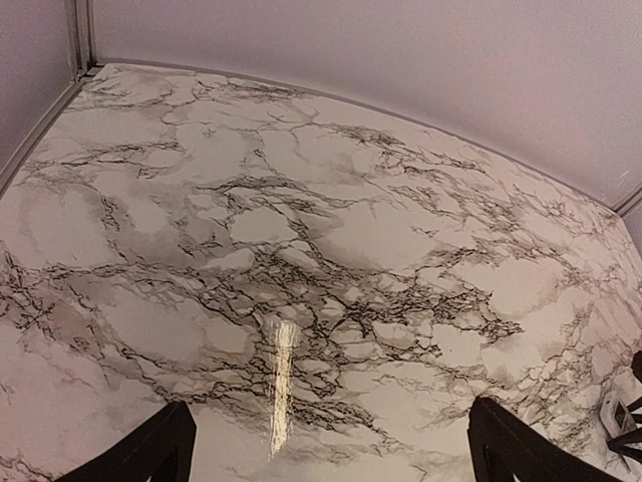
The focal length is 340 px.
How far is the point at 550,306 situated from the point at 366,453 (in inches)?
11.67

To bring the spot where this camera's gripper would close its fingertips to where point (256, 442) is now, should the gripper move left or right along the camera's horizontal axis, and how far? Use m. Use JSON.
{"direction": "left", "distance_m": 0.048}

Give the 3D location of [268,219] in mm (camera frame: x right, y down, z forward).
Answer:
(-53, -26, 299)

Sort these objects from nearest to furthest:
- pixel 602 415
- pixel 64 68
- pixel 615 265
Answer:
pixel 602 415 < pixel 64 68 < pixel 615 265

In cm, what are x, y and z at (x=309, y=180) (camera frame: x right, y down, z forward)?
(-1.8, -6.9, 34.1)

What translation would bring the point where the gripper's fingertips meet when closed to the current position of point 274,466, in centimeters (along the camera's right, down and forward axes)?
(-3.6, 9.1, 9.7)

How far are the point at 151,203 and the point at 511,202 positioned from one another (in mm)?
463

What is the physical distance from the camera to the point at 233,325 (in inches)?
9.31

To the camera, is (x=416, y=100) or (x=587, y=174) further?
(x=587, y=174)

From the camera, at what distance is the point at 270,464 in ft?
0.62

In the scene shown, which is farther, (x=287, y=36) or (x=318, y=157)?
(x=287, y=36)

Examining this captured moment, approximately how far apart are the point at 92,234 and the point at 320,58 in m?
0.38

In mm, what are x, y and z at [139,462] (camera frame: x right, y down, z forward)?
(-45, 52, 62)

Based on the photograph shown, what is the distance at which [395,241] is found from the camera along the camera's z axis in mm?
331

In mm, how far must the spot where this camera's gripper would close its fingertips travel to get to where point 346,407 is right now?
149

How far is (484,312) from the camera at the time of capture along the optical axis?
31.6cm

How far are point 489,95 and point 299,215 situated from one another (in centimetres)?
39.5

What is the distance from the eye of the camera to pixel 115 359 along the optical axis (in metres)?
0.19

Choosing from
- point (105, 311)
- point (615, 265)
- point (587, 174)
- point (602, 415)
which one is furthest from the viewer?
point (587, 174)

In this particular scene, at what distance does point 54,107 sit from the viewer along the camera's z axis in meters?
0.30

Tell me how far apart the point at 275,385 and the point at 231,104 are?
0.32 m

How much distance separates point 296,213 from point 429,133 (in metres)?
0.28

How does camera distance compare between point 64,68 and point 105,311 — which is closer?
point 105,311

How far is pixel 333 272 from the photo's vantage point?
289 mm

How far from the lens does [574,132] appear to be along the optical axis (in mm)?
507

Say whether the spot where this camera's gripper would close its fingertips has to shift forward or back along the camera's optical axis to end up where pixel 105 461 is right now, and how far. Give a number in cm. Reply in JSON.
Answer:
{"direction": "back", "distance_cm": 3.8}

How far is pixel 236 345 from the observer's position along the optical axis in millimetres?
229
